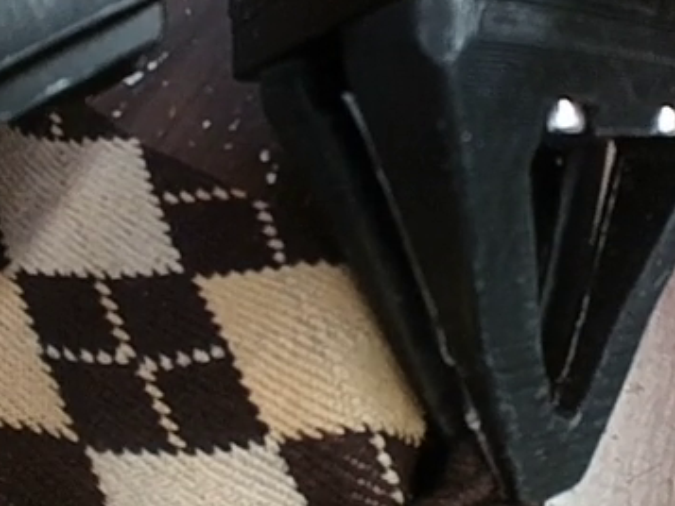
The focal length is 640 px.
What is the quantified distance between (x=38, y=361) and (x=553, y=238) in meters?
0.087

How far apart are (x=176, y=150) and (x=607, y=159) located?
0.300 feet

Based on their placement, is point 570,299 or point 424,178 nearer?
point 424,178

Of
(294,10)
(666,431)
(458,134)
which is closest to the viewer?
(458,134)

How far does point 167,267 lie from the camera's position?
11.1cm

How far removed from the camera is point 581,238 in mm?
93

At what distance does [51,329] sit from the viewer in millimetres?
102

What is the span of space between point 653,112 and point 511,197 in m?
0.025

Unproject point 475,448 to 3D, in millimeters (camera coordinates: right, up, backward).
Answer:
(22, -32, -99)

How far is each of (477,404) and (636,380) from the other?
0.197ft

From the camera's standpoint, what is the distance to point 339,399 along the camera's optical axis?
10.0cm

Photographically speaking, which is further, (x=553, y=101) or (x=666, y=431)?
(x=666, y=431)

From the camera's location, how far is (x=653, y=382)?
126 mm

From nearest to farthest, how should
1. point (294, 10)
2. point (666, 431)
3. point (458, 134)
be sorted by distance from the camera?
point (458, 134) < point (294, 10) < point (666, 431)

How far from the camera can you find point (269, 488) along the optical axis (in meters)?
0.094

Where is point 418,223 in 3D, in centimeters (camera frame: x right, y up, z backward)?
(1.0, 0.4, -7.6)

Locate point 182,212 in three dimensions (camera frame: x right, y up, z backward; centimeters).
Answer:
(-2.9, 0.7, -11.6)

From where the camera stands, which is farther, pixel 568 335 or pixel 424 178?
pixel 568 335

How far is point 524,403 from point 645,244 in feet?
0.099

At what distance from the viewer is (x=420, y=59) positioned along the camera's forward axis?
0.062 m

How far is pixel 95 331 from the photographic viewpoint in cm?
10.3

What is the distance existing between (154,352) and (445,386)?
0.048m

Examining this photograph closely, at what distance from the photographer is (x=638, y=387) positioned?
0.408ft
